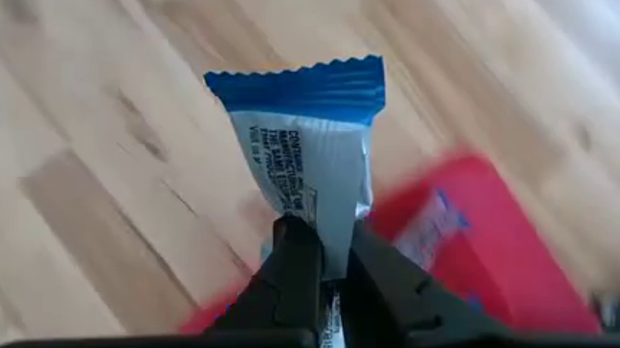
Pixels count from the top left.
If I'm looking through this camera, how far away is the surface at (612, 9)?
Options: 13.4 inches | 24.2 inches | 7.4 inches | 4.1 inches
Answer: 13.4 inches
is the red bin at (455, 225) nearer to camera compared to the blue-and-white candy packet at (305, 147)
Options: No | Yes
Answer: No
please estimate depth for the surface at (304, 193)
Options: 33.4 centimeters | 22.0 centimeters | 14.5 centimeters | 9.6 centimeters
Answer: 9.6 centimeters
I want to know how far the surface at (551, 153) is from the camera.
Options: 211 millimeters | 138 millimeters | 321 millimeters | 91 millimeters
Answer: 321 millimeters
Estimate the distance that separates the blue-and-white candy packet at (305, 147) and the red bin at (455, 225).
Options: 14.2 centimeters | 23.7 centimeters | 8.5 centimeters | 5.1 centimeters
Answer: 23.7 centimeters
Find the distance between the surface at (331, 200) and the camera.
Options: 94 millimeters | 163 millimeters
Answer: 94 millimeters
